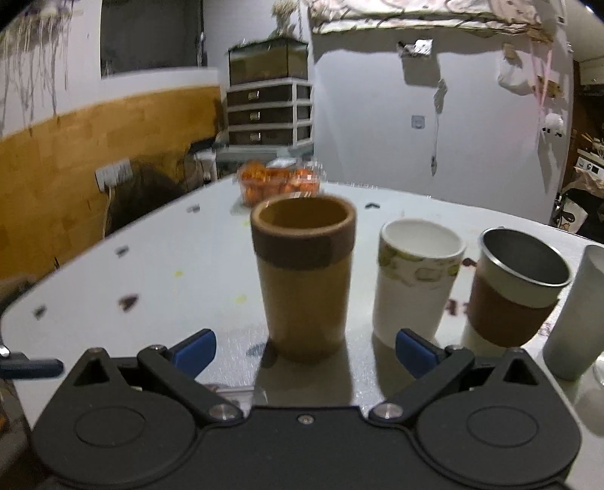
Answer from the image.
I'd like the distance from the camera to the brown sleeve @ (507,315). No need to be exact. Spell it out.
Sixteen centimetres.
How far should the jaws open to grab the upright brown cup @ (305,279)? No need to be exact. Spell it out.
Six centimetres.
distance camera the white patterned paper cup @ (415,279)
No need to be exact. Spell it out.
Eighteen centimetres.
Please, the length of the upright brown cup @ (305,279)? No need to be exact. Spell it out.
Fourteen centimetres.
